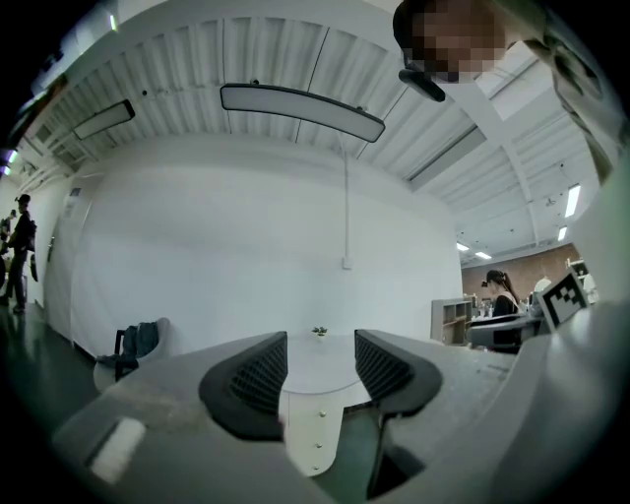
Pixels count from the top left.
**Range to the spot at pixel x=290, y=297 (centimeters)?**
Approximately 102.0 cm.

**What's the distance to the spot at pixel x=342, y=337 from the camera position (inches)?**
Approximately 41.0 in.

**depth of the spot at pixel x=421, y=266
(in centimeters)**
Approximately 143.7 cm.

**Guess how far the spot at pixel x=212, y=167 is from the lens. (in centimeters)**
Approximately 107.0 cm.

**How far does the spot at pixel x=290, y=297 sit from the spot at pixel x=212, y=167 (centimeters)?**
Approximately 134.0 cm.

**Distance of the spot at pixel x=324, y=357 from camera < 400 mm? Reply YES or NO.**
NO.

